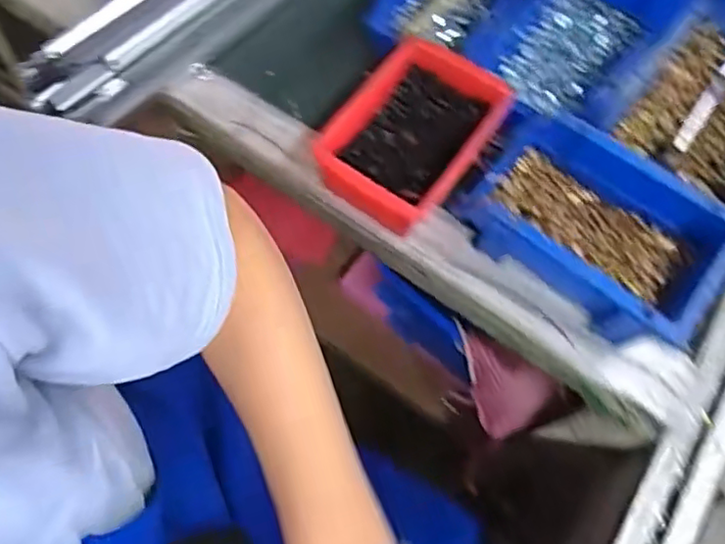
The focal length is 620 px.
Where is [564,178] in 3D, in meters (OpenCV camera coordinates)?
(0.152, -0.074, 0.484)

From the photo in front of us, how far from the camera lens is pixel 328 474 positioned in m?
0.35

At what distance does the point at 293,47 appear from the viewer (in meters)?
0.56

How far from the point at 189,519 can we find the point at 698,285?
0.37 meters

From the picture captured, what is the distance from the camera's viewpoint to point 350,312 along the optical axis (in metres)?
0.88

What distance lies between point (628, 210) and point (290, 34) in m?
0.33

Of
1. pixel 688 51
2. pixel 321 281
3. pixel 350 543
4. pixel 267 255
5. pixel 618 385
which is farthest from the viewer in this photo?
pixel 321 281

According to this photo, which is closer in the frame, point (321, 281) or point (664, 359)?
point (664, 359)

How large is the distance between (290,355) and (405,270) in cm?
16.5

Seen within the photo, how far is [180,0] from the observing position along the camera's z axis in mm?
507

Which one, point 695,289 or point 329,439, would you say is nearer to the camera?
point 329,439

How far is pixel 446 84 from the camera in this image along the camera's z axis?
50.7 cm

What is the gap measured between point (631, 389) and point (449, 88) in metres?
0.26

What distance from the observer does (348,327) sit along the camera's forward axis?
34.82 inches

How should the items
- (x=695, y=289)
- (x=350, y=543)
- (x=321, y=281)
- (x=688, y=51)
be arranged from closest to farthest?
(x=350, y=543) → (x=695, y=289) → (x=688, y=51) → (x=321, y=281)

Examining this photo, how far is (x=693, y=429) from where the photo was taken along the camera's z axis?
481 millimetres

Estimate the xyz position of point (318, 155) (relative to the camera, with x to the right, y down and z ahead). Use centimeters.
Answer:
(-3.4, -8.9, 45.6)

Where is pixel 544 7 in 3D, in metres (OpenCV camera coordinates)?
(0.154, -0.228, 0.519)

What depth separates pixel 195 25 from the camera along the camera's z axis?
51.2 centimetres

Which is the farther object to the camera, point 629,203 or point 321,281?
point 321,281

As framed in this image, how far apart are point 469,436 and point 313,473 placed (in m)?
0.52

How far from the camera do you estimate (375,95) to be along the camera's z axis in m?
0.50

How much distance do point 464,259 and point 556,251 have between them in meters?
0.08
